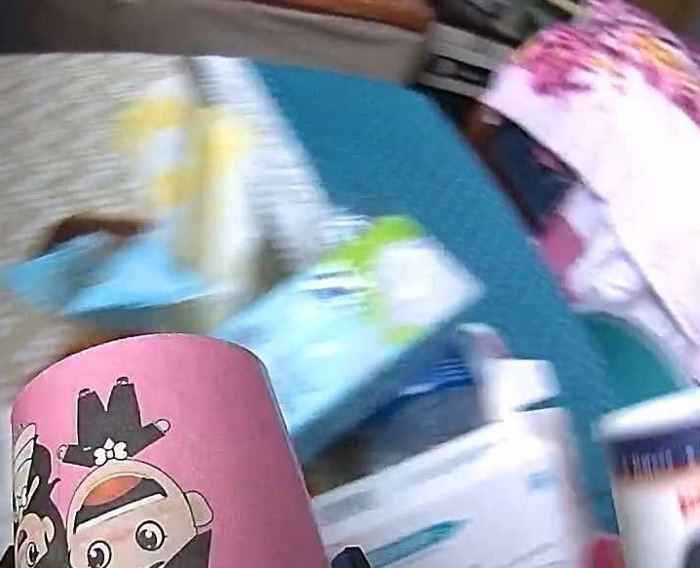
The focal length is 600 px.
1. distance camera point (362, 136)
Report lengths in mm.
489mm.
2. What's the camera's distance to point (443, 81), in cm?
163cm.
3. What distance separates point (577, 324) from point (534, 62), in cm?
63cm.
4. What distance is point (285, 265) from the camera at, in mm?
350mm.
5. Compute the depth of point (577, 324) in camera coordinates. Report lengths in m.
0.43m.
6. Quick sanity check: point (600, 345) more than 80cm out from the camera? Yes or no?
No.
